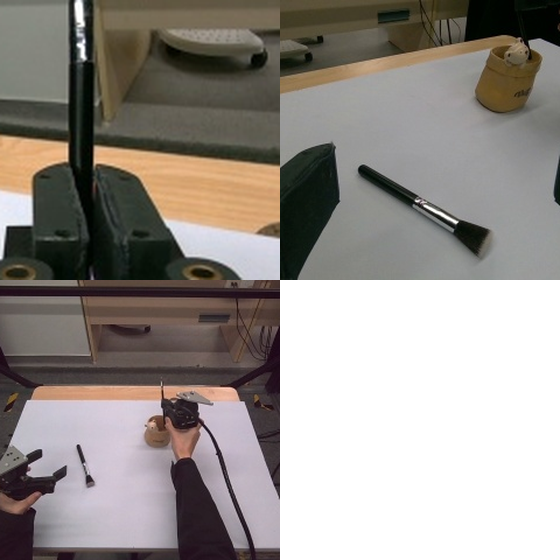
between point (59, 77) and point (231, 67) which is further from camera
Point (231, 67)
What distance separates point (179, 71) from the camera?
~185 cm
Does point (225, 79) appear deeper in the image than point (252, 231)?
Yes
